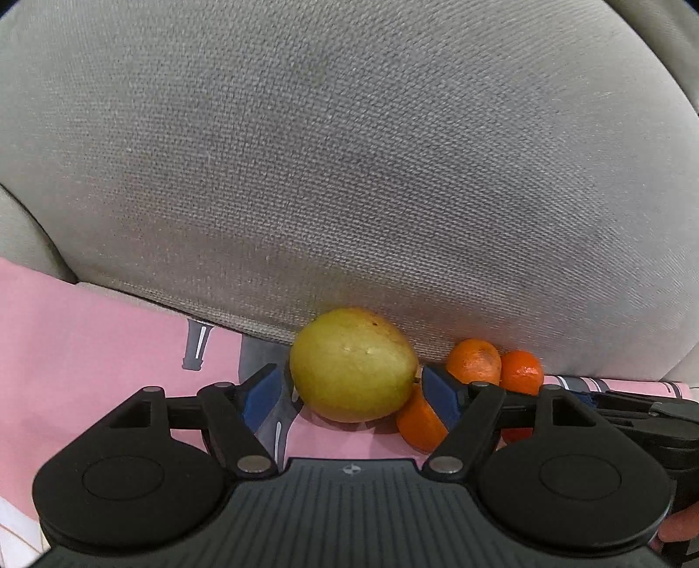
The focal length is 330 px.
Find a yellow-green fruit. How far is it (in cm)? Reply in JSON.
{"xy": [353, 365], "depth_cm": 14.8}
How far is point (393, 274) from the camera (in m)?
0.183
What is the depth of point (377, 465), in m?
0.061
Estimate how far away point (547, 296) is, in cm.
19.4
